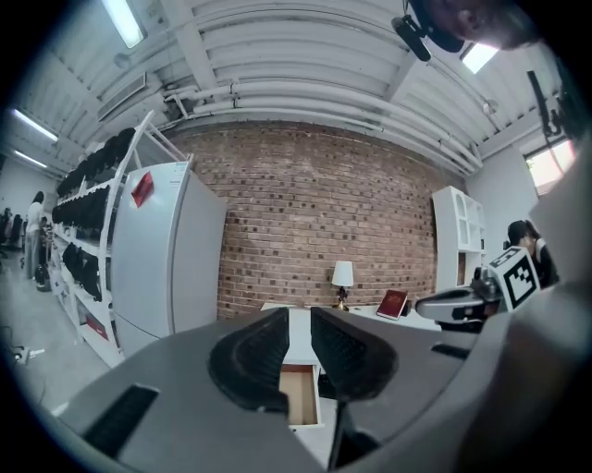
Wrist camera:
### Camera distance of the surface at (252, 271)? Tell me briefly.
It's 105.2 cm away.

### What's the z-distance of the surface at (343, 153) from the camera? Tell me briefly.
122.7 cm from the camera.

### Please give distance of the surface at (286, 204) from the surface at (343, 153). Tell me briefly.
Just about 79.3 cm.

